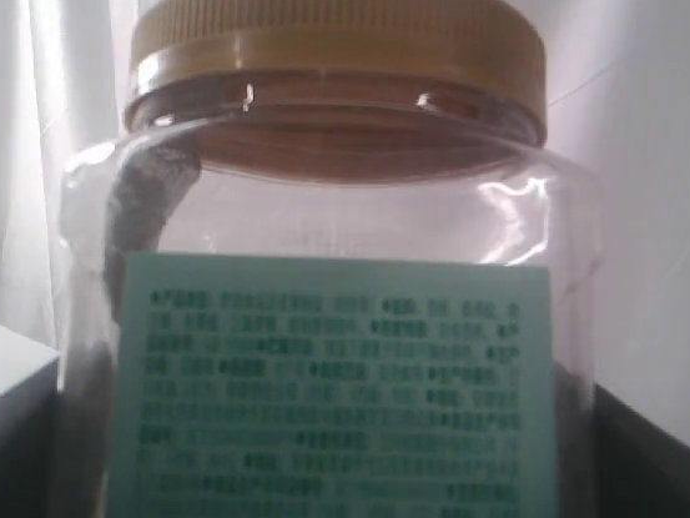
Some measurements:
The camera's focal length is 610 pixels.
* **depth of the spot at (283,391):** 7.4 cm
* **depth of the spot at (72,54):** 95.0 cm
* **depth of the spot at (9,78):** 102.3 cm
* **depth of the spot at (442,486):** 7.5 cm
